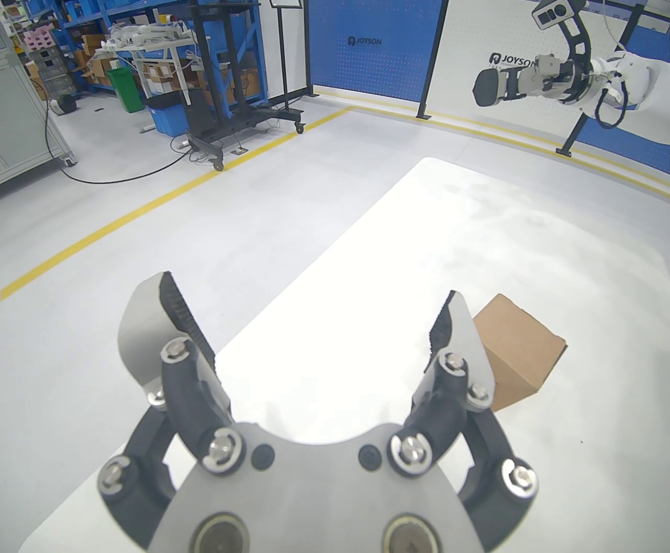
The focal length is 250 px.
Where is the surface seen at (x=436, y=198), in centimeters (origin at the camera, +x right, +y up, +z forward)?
(26.1, 18.6, 55.6)

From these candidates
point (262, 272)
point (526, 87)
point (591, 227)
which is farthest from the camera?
point (262, 272)

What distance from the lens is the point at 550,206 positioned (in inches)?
22.14

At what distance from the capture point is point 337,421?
26.4 cm

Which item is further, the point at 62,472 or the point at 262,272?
the point at 262,272

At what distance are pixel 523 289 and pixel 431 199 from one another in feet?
0.86

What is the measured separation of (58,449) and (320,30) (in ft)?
13.43

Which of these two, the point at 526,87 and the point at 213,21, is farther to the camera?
the point at 213,21

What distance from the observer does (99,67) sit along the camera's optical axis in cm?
310.3

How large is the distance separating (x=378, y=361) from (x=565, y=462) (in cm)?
22.5

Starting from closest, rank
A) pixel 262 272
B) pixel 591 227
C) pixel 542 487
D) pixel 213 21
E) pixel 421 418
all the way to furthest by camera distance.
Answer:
pixel 421 418
pixel 542 487
pixel 591 227
pixel 262 272
pixel 213 21

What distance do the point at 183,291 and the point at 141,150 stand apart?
1943 millimetres

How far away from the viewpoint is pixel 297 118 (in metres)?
2.36

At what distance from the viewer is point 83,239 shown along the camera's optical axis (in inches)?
55.32

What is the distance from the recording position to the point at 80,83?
3.53m

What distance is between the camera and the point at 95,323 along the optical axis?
1.04 metres

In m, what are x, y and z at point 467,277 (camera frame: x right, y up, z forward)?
(0.245, 0.005, 0.410)

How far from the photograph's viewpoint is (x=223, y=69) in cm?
221.5

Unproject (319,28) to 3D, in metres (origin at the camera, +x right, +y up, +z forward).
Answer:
(-0.014, 2.934, 2.736)

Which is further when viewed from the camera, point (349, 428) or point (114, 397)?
point (114, 397)

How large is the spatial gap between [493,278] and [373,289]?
0.21 meters

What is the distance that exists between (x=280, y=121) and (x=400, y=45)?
1.46 m

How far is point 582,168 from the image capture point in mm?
2084
